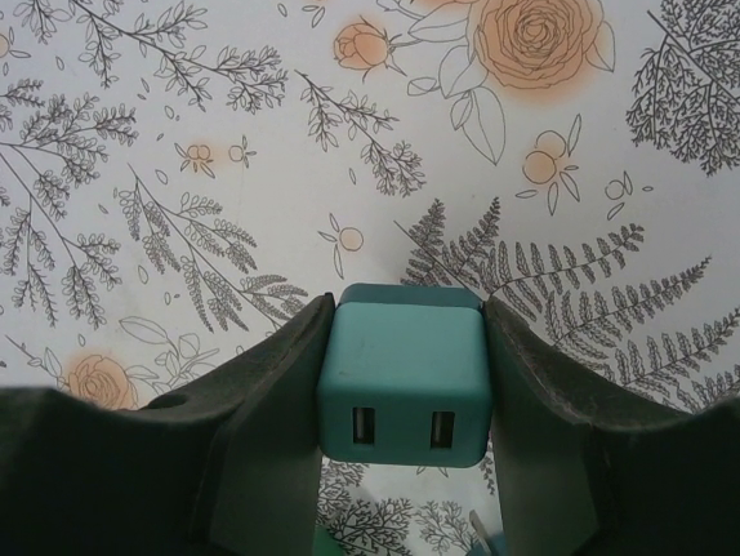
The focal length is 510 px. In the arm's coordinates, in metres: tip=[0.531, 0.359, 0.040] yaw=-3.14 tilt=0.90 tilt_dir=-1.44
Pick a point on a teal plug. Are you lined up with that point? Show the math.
Teal plug: at (405, 397)
Going straight down, the gripper lands at: (409, 309)
Error right in the picture ≈ 0.006 m
Error up in the picture ≈ -0.015 m
Picture right, in the arm's axes = (cos(yaw), sin(yaw)) = (cos(-3.14), sin(-3.14)) = (-1.000, -0.002)
Picture up, in the arm's axes = (-sin(yaw), cos(yaw)) = (0.002, -1.000)
Move = error right · picture right + error up · picture up = 0.006 · (-1.000, -0.002) + (-0.015) · (0.002, -1.000) = (-0.006, 0.015) m
Goal = tip + move = (0.531, 0.359) + (-0.006, 0.015) = (0.525, 0.374) m
Distance to move = √((-0.006)² + 0.015²) = 0.016 m
Lined up (within 0.02 m)? 0.016 < 0.02, so yes
